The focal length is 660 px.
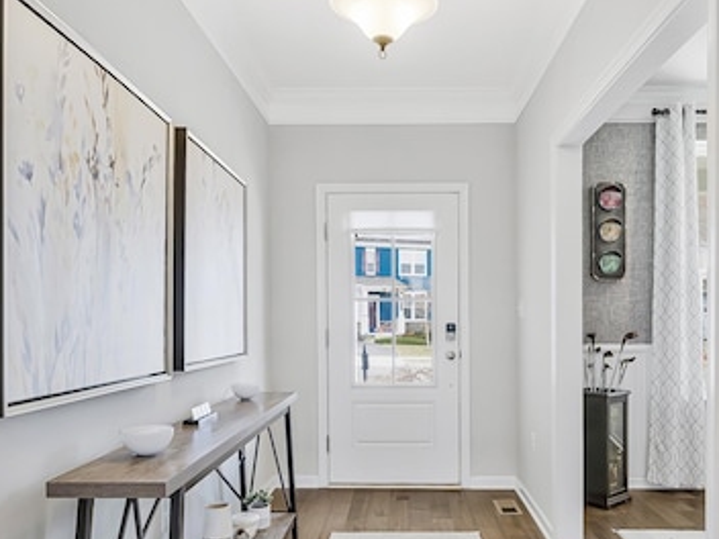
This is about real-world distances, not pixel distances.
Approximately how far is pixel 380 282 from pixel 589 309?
1456 millimetres

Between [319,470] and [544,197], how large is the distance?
2.40 meters

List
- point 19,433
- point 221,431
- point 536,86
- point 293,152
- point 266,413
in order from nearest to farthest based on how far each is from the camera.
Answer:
point 19,433 < point 221,431 < point 266,413 < point 536,86 < point 293,152

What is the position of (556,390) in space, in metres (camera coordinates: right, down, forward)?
(1.01, 0.63, 3.30)

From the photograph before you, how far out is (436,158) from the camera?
4.59 meters

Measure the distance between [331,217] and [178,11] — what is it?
199 cm

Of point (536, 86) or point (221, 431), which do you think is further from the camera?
point (536, 86)

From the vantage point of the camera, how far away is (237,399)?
10.8 ft

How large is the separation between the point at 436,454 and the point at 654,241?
6.84 feet

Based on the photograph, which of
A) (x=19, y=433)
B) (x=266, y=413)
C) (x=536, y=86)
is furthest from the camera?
(x=536, y=86)

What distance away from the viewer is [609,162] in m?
4.51

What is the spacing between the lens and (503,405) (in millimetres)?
4460

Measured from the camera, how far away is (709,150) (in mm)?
1633

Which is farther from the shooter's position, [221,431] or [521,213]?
[521,213]

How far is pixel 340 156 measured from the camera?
4650mm

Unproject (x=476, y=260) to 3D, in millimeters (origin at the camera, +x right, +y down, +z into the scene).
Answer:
(814, -56, 4516)

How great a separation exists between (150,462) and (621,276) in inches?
140

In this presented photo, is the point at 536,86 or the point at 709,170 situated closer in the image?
the point at 709,170

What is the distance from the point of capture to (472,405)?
4.47 m

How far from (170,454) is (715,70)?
5.90 ft

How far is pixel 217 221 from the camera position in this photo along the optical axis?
3.20 metres

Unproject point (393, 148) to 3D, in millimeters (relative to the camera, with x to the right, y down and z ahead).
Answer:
(242, -827, 4619)

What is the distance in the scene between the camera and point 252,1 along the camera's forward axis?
3.28 meters
